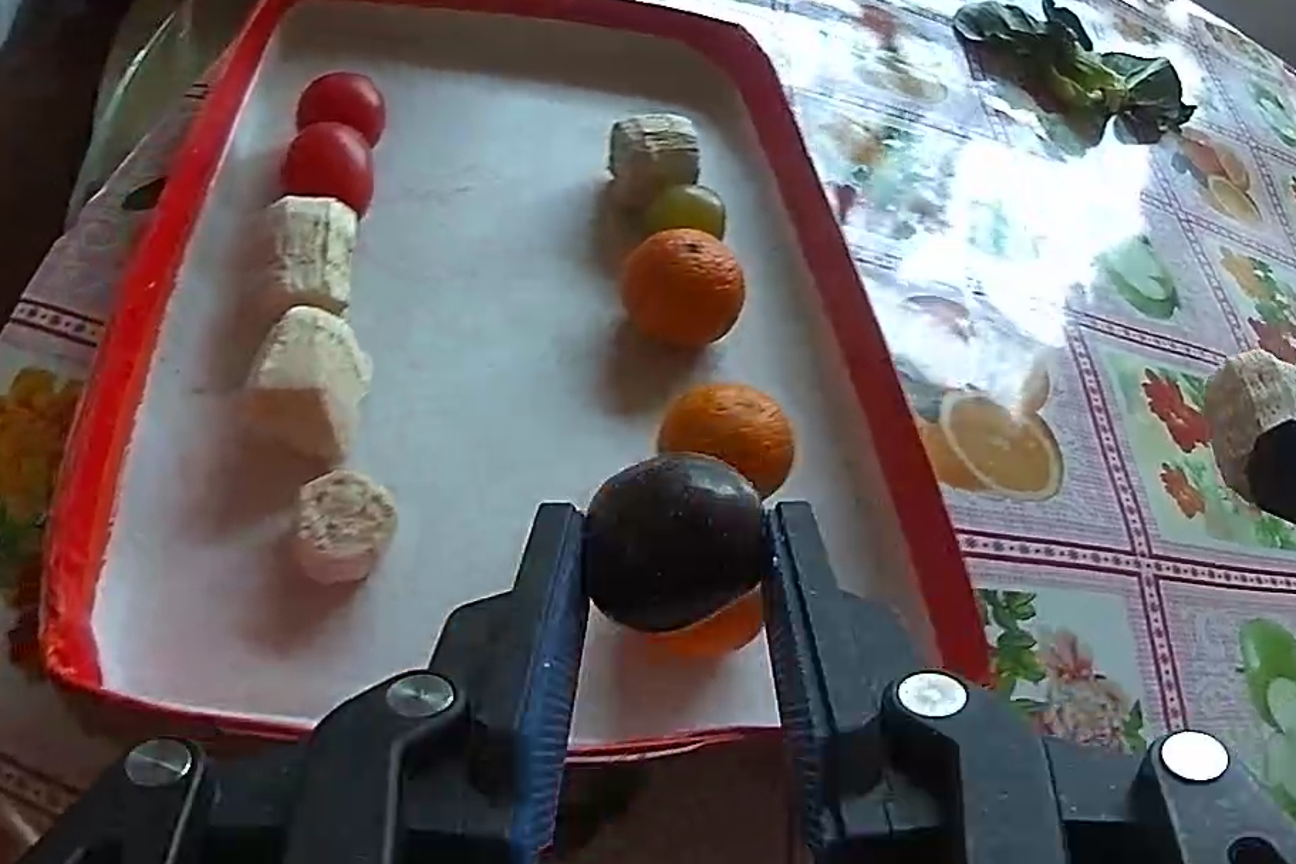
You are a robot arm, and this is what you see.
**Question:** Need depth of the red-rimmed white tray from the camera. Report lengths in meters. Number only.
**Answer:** 0.240

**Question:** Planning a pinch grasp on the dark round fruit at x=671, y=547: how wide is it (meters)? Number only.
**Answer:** 0.024

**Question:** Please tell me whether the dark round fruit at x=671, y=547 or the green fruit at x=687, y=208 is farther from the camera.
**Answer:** green fruit

